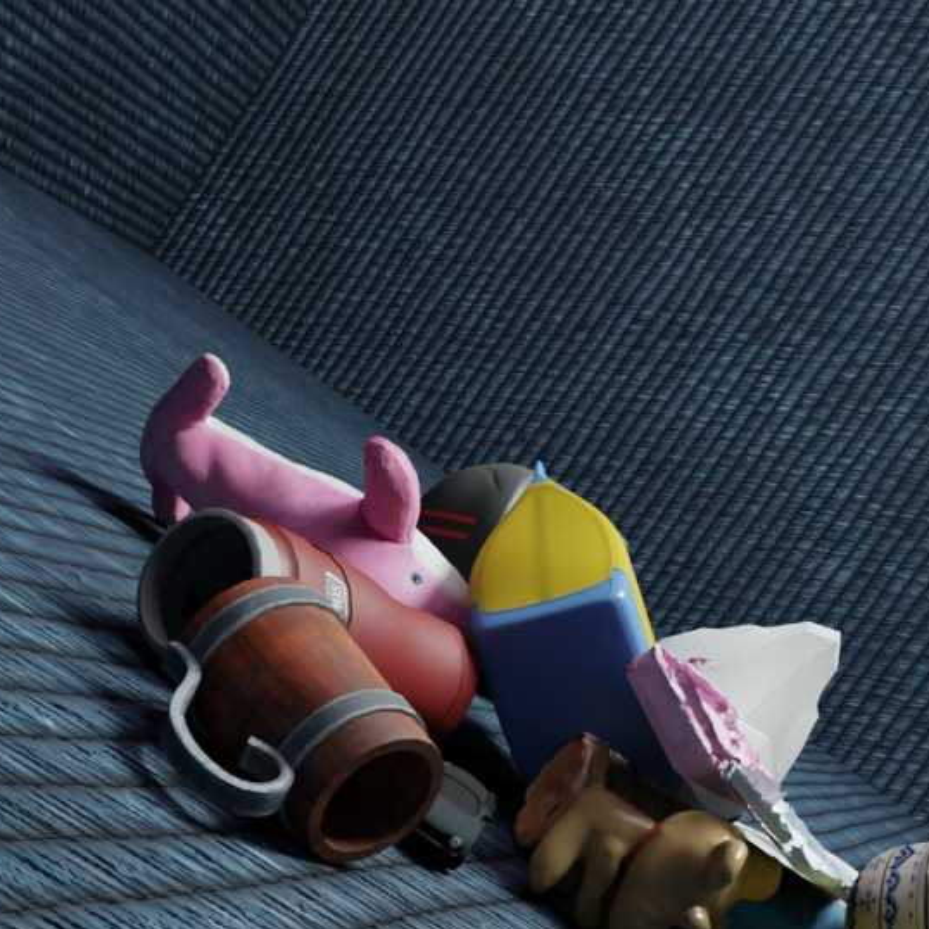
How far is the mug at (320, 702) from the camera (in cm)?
67.2
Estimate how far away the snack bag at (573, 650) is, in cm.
101.2
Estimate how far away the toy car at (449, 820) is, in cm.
79.5
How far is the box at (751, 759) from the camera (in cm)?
89.2
